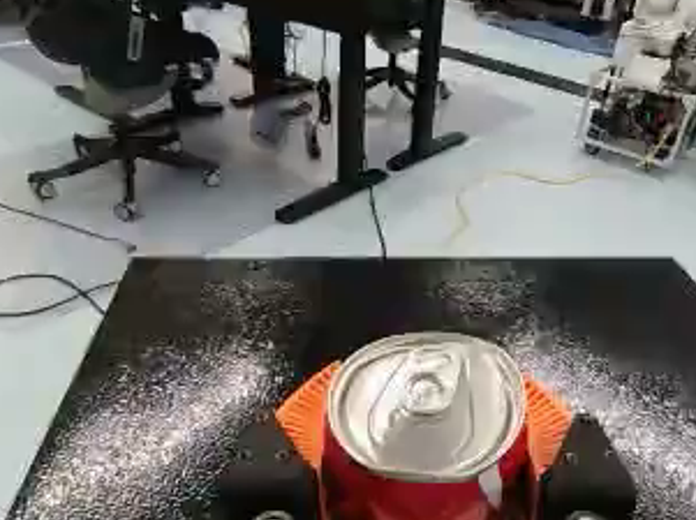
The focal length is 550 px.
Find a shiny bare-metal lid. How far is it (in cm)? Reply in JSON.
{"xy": [421, 405], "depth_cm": 15.5}
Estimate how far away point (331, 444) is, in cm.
15.2
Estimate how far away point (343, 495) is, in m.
0.16
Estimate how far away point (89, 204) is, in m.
1.99
